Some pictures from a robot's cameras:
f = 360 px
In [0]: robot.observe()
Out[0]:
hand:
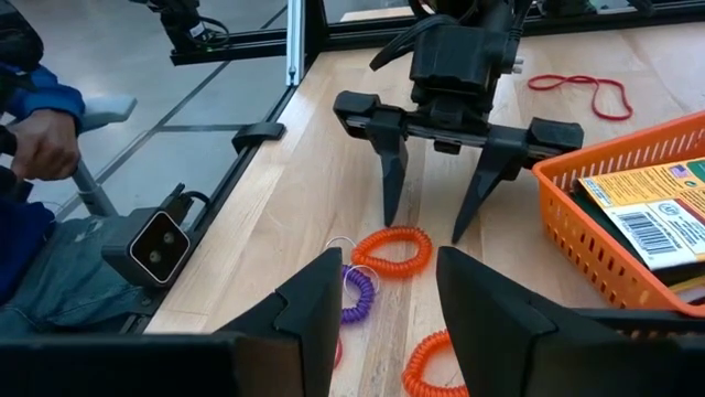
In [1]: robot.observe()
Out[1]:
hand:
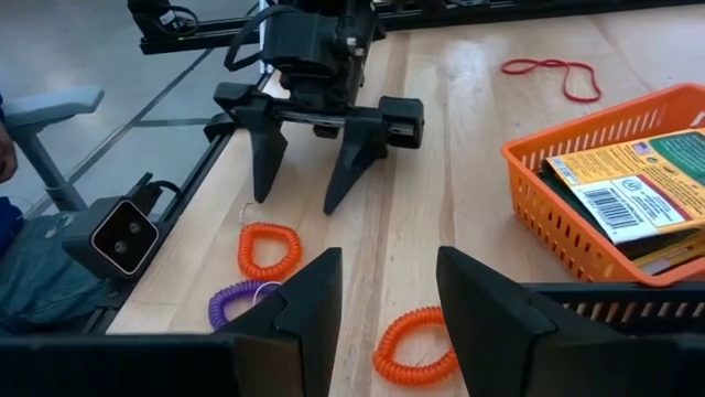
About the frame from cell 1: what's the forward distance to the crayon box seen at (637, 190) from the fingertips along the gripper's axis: 98 mm
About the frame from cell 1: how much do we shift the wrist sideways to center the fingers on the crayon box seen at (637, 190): 154 mm right
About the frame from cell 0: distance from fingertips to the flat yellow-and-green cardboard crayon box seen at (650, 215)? 186 mm
